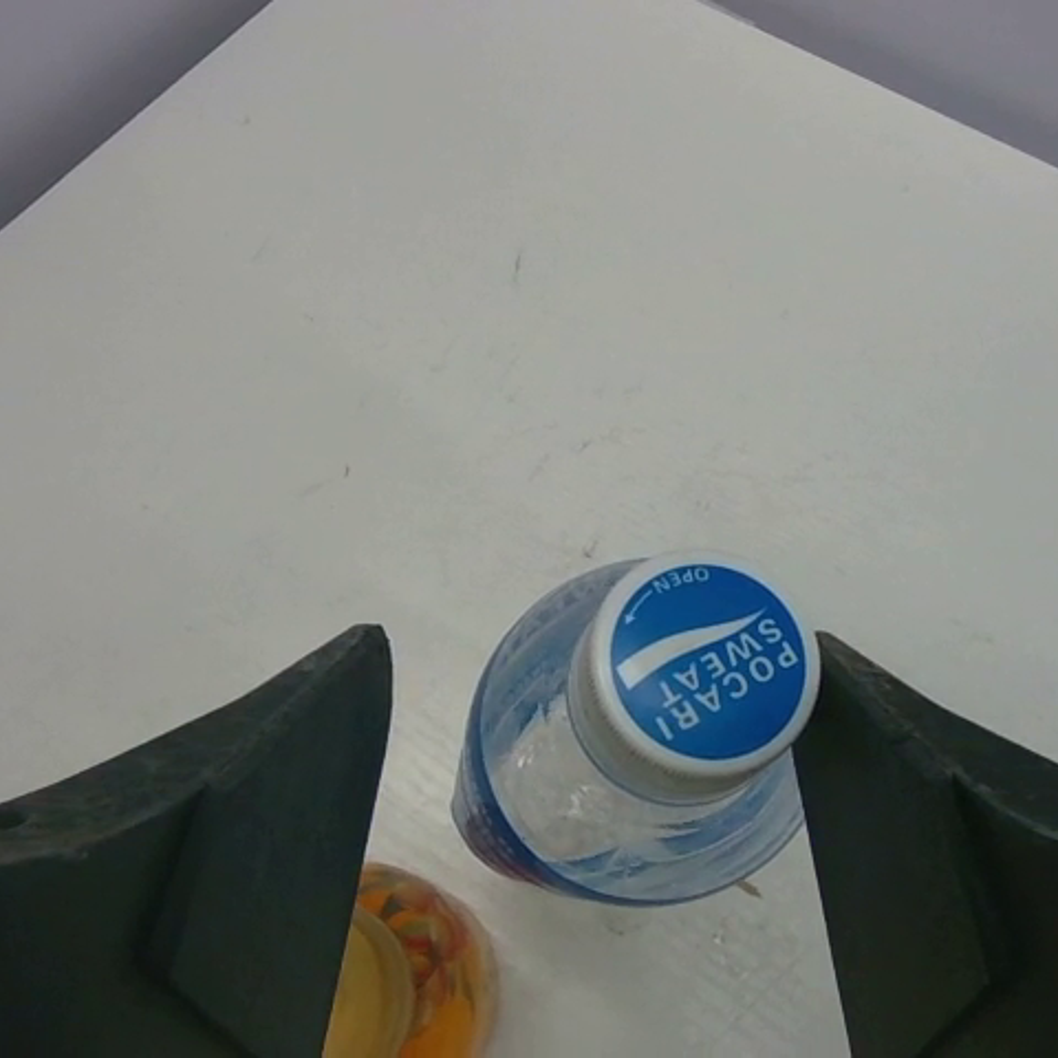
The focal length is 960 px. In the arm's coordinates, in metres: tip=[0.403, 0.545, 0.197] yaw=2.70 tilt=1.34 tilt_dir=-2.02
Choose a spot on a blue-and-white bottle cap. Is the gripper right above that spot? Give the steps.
Blue-and-white bottle cap: pixel (699, 668)
Spot straight below the gripper: (586, 644)
Error right in the picture ~ 0.014 m
Error up in the picture ~ -0.015 m
Picture right, in the arm's axes = (cos(yaw), sin(yaw)) = (cos(2.70), sin(2.70)) = (-0.904, 0.427)
Picture up, in the arm's axes = (-sin(yaw), cos(yaw)) = (-0.427, -0.904)
Move = error right * picture right + error up * picture up = 0.014 * (-0.904, 0.427) + (-0.015) * (-0.427, -0.904) = (-0.006, 0.020) m
Goal = tip + move = (0.403, 0.545) + (-0.006, 0.020) = (0.397, 0.565) m
Distance to move = sqrt((-0.006)**2 + 0.020**2) = 0.021 m
Lined up (within 0.02 m)? 0.021 >= 0.02, so no
